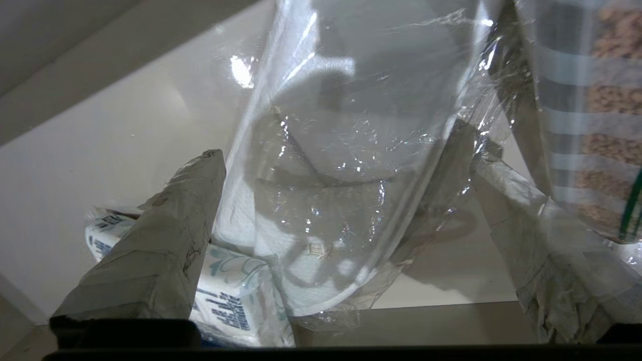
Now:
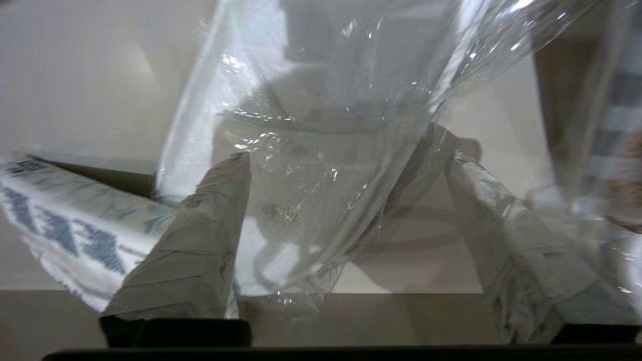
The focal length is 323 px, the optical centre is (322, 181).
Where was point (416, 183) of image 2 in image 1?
[438, 215]
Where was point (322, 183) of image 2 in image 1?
[354, 222]
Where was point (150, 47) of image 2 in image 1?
[200, 122]
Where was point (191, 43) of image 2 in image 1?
[233, 116]
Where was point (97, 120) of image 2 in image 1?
[160, 181]
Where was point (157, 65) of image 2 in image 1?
[207, 136]
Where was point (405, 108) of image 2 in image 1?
[419, 155]
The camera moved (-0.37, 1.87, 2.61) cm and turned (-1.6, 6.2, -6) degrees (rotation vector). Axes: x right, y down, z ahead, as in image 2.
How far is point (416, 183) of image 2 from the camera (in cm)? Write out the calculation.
Same point in image 1: (438, 215)
Lens distortion: small
Without the rotation = (438, 215) rotated by (1.6, -6.2, 6) degrees = (396, 215)
Disparity in y = 215 - 183 = 32 px
Pixels from centre = 215 - 181 = 34 px
Depth = (focal length × move down - pixels from centre × move ahead) / disparity = (323 × 1.87 - 34 × 2.61) / 32 = (604.01 - 88.74) / 32 = 515.27 / 32 = 16.1 cm
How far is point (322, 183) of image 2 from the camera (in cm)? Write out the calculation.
Same point in image 1: (354, 222)
Lens distortion: small
Without the rotation = (354, 222) rotated by (1.6, -6.2, 6) degrees = (315, 214)
Disparity in y = 214 - 183 = 31 px
Pixels from centre = 214 - 181 = 33 px
Depth = (focal length × move down - pixels from centre × move ahead) / disparity = (323 × 1.87 - 33 × 2.61) / 31 = (604.01 - 86.13) / 31 = 517.88 / 31 = 16.7 cm
